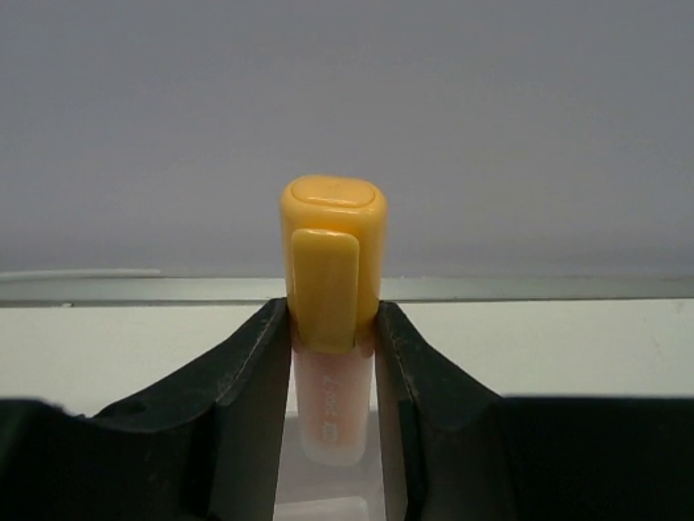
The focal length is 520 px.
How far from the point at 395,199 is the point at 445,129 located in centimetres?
6.8

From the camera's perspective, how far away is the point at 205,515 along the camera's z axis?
0.064 m

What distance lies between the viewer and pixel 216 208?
1.178ft

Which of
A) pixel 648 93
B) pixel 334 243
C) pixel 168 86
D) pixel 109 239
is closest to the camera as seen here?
pixel 334 243

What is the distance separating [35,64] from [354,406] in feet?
0.788

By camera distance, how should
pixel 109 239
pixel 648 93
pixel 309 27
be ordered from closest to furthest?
pixel 309 27 → pixel 648 93 → pixel 109 239

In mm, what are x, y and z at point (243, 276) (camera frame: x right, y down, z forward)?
(-82, 12, 413)

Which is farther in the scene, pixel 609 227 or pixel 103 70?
pixel 609 227

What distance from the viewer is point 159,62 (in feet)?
0.873

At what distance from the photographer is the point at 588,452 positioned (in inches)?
1.25

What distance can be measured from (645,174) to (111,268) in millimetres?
400

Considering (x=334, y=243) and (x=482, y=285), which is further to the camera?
(x=482, y=285)

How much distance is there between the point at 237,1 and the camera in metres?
0.242

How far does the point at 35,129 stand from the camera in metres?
0.295

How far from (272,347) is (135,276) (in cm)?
33.2

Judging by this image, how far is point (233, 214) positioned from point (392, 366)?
28.7 centimetres

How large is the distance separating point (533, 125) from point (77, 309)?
339 millimetres

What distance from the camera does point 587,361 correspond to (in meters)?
0.381

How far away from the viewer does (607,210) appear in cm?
38.6

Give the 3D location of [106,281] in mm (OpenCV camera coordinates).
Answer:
(-186, 16, 402)

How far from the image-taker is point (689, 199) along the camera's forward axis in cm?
38.2

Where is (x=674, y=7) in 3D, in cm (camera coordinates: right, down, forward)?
(16.5, -12.8, 25.4)

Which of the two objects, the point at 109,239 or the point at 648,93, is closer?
the point at 648,93
